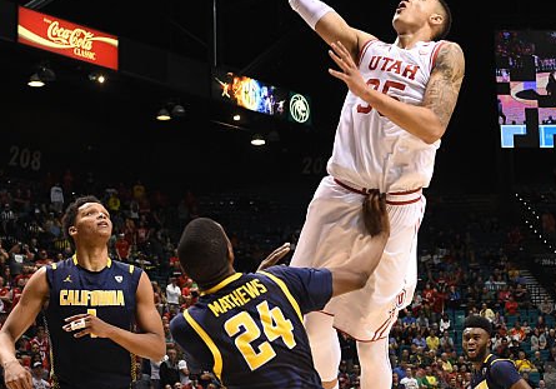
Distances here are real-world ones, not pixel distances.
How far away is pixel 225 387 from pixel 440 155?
2463cm

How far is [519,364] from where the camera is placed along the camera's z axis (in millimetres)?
17452

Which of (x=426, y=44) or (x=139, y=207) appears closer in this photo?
(x=426, y=44)

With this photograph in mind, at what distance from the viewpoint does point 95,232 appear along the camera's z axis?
5.94 meters

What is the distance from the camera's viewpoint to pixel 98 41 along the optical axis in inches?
794

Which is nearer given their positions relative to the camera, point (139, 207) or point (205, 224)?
point (205, 224)

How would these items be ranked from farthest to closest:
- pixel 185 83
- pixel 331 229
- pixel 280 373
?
pixel 185 83 > pixel 331 229 > pixel 280 373

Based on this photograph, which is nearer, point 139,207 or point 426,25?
point 426,25

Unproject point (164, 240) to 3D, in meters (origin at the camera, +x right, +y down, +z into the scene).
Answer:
(-2.23, 0.93, 22.68)

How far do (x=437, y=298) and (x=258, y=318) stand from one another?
18.0 m

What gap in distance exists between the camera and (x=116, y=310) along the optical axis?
5.92 meters

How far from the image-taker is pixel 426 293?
22.3 metres

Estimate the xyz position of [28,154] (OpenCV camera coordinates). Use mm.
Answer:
(-5144, -808, 24288)

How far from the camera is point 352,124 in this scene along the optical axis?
546 cm

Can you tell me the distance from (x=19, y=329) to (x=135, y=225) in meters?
16.5

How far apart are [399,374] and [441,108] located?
43.8 feet

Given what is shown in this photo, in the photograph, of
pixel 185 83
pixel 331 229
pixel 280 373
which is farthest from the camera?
pixel 185 83

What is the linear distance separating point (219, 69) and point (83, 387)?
655 inches

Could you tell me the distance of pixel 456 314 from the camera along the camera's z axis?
22603mm

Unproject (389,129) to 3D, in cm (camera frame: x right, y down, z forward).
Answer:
(53, -31, 532)

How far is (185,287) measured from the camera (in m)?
20.5

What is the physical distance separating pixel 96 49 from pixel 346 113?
1512 centimetres

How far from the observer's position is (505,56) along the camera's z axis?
916 inches
